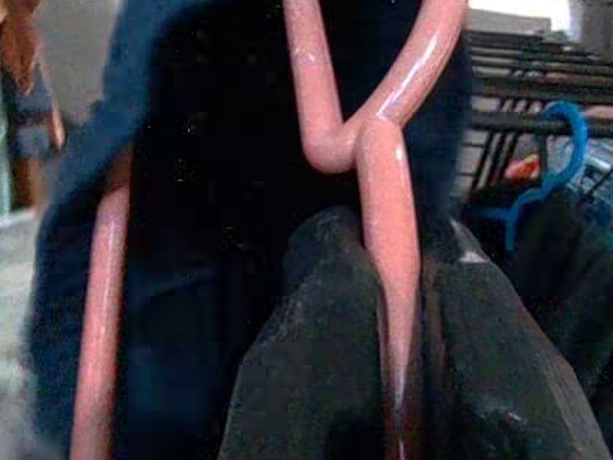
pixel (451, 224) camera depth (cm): 8.7
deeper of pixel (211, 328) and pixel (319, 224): pixel (211, 328)
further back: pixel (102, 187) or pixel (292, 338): pixel (102, 187)
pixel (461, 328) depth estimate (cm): 6.6
